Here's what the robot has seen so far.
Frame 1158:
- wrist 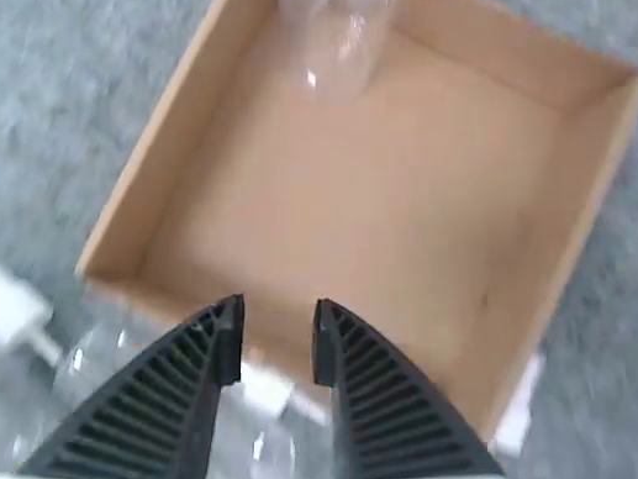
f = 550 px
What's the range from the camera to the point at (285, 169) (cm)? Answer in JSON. {"result_cm": 25.3}
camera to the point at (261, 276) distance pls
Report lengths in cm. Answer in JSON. {"result_cm": 24.7}
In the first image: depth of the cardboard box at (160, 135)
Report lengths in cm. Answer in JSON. {"result_cm": 20.9}
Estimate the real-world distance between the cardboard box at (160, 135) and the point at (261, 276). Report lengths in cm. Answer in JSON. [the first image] {"result_cm": 7.5}
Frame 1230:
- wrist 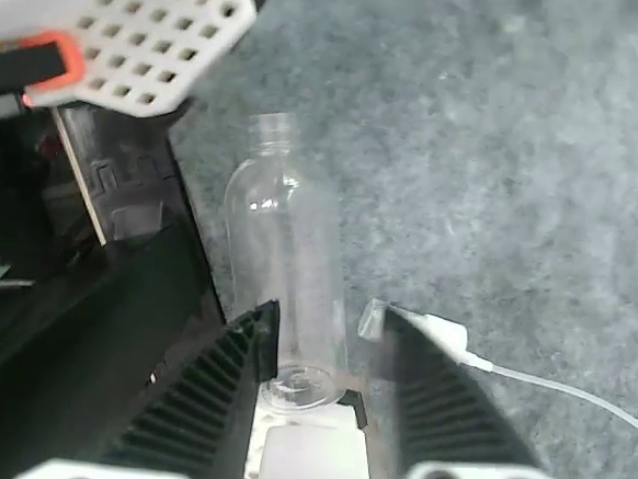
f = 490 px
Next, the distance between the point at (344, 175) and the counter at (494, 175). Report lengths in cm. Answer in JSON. {"result_cm": 6.2}
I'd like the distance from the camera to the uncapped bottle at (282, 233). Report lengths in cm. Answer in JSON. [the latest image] {"result_cm": 21.1}
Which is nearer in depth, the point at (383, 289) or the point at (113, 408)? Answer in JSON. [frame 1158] {"result": "point at (113, 408)"}
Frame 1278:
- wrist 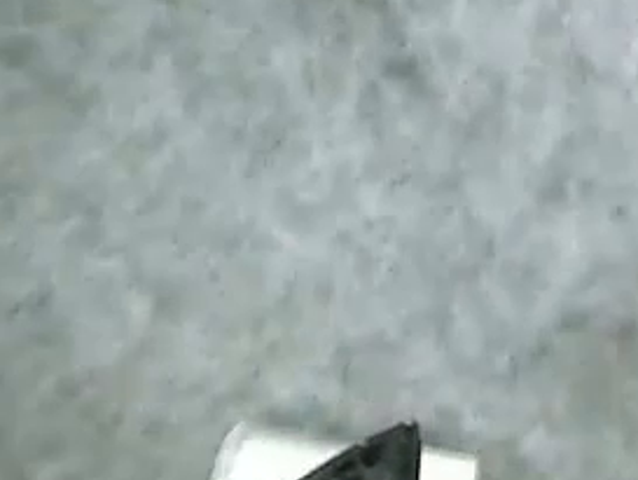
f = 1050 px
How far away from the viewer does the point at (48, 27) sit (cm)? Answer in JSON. {"result_cm": 16.7}
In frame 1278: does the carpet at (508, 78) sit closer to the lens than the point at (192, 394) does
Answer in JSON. {"result": true}
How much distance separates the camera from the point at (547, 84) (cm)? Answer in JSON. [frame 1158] {"result_cm": 24.1}
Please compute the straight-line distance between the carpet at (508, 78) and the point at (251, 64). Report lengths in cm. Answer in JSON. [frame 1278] {"result_cm": 3.8}
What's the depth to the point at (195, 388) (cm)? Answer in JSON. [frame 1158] {"result_cm": 11.1}
